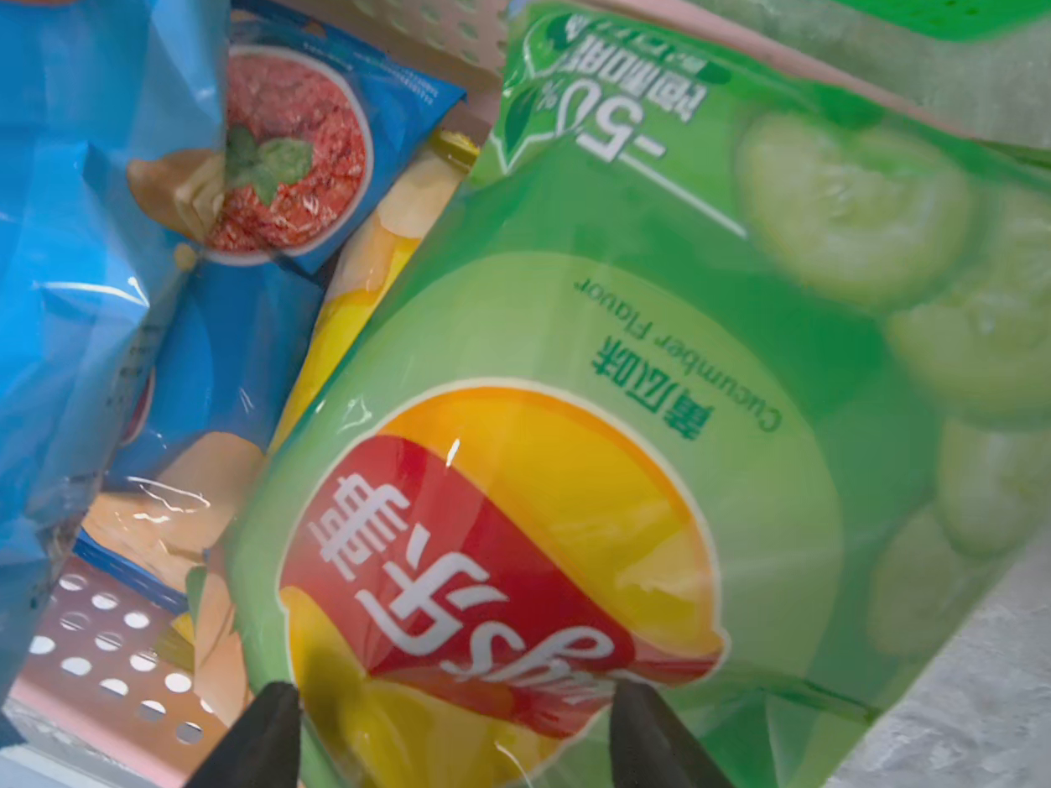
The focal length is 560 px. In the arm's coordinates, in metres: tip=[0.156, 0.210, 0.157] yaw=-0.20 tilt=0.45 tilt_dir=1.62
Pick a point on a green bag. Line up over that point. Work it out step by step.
Green bag: pixel (674, 341)
Spot straight below the gripper: (460, 698)
Error right in the picture: about 0.036 m
Error up in the picture: about 0.057 m
Picture right, in the arm's axes = (cos(yaw), sin(yaw)) = (cos(-0.20), sin(-0.20)) = (0.980, -0.199)
Picture up, in the arm's axes = (-sin(yaw), cos(yaw)) = (0.199, 0.980)
Move = error right * picture right + error up * picture up = 0.036 * (0.980, -0.199) + 0.057 * (0.199, 0.980) = (0.047, 0.049) m
Goal = tip + move = (0.156, 0.210) + (0.047, 0.049) = (0.203, 0.259) m
Distance to move = sqrt(0.047^2 + 0.049^2) = 0.068 m
Lined up before moving (within 0.02 m)? 0.068 >= 0.02, so no
